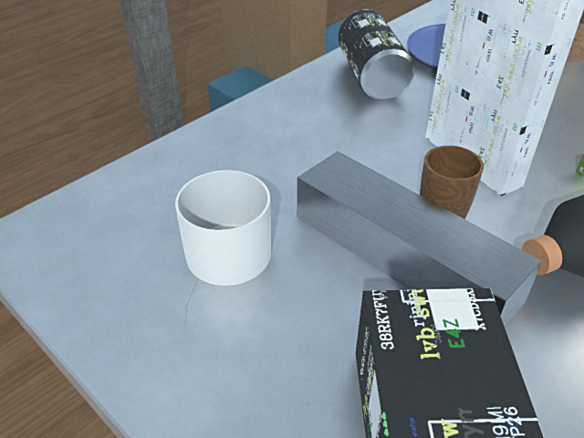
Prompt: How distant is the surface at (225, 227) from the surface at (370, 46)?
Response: 29.8 cm

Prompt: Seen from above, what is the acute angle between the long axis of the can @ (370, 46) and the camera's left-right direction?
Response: 80 degrees

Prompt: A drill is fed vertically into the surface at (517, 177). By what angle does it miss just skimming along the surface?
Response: 0 degrees

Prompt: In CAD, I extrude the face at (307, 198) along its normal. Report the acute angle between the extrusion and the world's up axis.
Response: 90 degrees

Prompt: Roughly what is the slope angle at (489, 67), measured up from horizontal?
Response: 90 degrees

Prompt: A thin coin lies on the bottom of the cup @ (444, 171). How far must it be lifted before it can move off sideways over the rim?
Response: 6.5 cm

